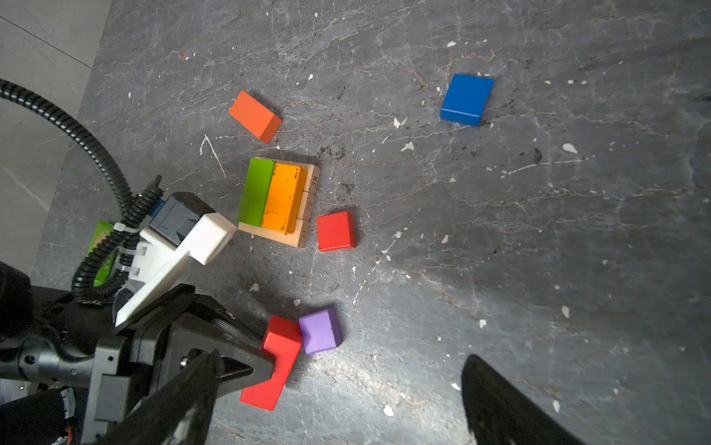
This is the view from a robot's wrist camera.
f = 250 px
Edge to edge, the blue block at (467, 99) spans 0.030 m.
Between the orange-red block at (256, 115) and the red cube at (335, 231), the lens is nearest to the red cube.
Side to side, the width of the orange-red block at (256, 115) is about 0.030 m.
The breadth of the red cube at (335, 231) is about 0.033 m.
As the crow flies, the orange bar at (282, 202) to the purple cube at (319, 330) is 0.109 m.
